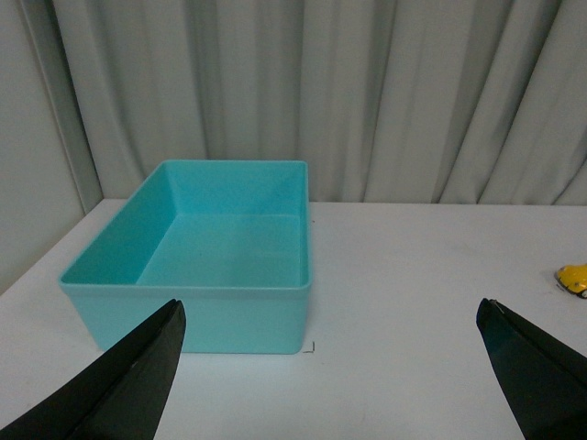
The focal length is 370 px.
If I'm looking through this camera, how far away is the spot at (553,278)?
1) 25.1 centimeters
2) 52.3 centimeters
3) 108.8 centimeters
2)

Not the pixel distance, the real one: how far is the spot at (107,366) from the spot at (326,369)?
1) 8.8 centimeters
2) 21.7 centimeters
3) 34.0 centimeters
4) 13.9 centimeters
3)

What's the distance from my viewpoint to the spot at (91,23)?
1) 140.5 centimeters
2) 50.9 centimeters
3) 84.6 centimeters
2)

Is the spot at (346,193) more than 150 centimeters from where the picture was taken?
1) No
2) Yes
1)

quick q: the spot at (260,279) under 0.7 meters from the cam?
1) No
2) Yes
2)

